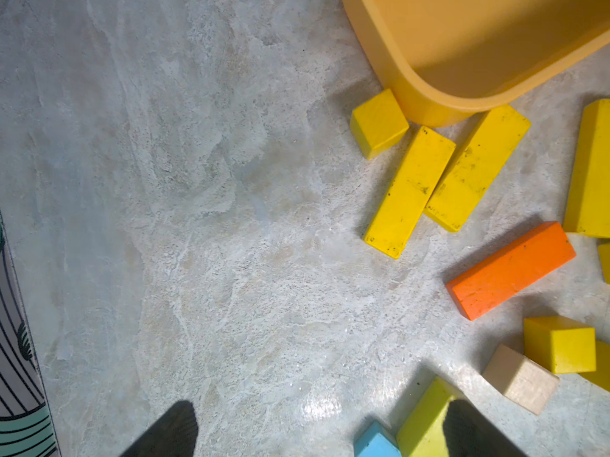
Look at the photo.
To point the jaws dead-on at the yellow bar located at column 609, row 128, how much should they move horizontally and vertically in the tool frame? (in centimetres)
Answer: 20.6 cm to the right, then 6.8 cm up
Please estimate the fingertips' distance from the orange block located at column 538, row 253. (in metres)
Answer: about 0.200 m
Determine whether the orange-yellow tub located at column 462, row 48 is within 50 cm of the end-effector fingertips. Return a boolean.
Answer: true
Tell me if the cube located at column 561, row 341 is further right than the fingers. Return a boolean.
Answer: true
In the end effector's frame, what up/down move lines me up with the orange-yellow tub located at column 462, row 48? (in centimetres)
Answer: 11.6 cm up
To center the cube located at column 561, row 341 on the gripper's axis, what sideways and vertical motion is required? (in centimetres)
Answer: 16.5 cm to the right, then 5.4 cm down
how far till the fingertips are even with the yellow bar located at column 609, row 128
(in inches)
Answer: about 6.1 in
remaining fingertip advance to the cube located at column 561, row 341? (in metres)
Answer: about 0.084 m
